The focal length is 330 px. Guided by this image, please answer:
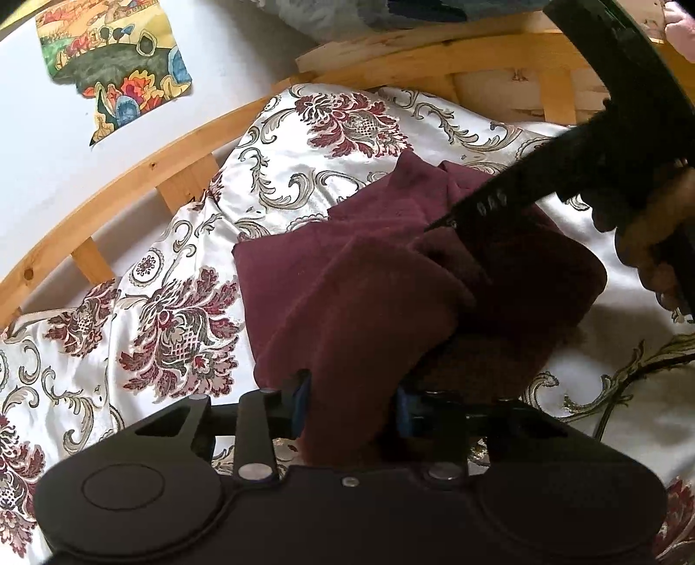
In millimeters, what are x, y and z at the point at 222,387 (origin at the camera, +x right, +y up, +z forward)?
(-118, -81, 275)

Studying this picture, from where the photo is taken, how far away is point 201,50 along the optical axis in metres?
0.472

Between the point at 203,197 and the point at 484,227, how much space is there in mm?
494

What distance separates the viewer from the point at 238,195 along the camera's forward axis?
431mm

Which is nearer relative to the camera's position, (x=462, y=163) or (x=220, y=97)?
(x=462, y=163)

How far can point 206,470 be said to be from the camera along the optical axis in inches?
2.22

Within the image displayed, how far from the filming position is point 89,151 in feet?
1.305

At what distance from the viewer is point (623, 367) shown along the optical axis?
15.2 cm

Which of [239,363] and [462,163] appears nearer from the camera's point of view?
[239,363]

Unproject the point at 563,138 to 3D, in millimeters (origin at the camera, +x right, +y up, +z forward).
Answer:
(87, 66, 100)

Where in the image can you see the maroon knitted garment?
(348, 278)

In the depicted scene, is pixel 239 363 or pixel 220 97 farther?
pixel 220 97

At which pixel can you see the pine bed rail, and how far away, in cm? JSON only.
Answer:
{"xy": [130, 174], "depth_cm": 42.0}

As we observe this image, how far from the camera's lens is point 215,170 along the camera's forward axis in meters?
0.528

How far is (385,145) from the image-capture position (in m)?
0.421

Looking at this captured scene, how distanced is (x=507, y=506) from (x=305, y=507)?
0.037m

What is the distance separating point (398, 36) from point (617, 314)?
526 mm

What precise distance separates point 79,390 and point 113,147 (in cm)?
42.8

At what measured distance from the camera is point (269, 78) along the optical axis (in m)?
0.597
